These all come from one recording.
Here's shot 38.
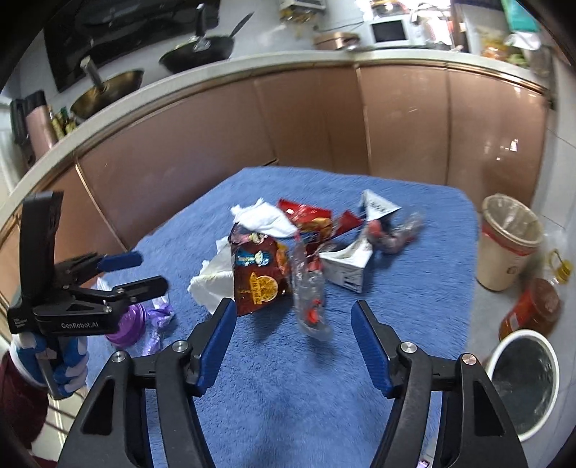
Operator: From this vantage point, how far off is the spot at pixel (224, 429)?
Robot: 14.0 cm
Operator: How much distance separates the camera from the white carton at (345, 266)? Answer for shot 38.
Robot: 21.3 cm
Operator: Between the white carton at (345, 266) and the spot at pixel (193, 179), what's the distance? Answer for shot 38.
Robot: 54.8 cm
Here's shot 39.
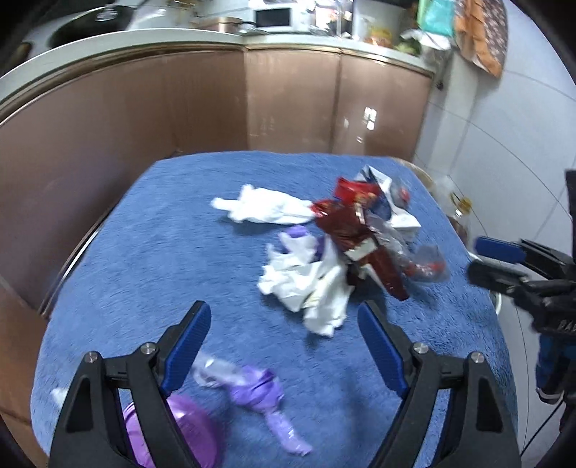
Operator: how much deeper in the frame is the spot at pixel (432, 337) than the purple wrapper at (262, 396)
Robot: 5.2 cm
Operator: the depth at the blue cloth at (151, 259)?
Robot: 24.1 cm
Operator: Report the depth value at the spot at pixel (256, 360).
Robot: 17.1 cm
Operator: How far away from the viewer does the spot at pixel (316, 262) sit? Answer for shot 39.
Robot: 18.7 cm
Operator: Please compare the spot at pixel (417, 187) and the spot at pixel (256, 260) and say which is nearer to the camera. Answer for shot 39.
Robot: the spot at pixel (256, 260)
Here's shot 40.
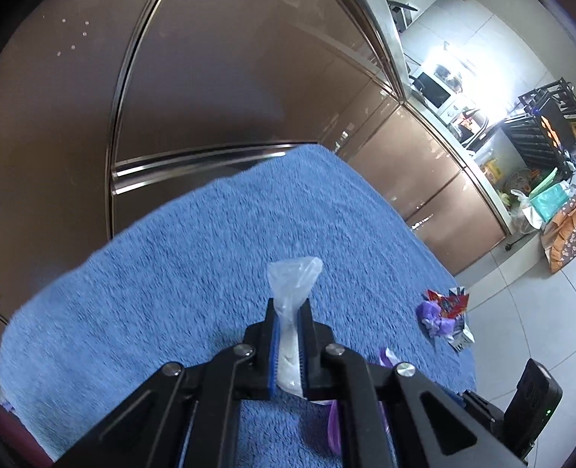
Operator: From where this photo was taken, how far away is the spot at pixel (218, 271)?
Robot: 16.9 cm
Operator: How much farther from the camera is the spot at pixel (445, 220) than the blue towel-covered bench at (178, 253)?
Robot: 87.3 cm
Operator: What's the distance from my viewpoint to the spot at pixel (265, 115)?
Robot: 36.4 cm
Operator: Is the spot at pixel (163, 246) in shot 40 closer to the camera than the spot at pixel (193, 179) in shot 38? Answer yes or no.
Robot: yes
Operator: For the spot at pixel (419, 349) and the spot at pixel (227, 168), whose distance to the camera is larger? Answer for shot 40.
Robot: the spot at pixel (227, 168)
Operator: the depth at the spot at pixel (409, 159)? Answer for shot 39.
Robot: 101.6 cm
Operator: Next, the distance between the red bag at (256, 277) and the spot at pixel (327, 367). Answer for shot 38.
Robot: 10.7 cm
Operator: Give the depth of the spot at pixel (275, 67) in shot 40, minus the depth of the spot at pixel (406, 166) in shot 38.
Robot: -70.7 cm
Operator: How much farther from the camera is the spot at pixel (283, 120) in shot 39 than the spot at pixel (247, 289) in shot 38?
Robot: 81.6 cm
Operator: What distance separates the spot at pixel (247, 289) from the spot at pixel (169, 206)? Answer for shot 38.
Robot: 50.3 cm
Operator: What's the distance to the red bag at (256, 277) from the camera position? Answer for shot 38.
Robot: 20.9 cm
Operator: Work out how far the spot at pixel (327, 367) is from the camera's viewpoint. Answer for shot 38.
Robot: 17.3 cm
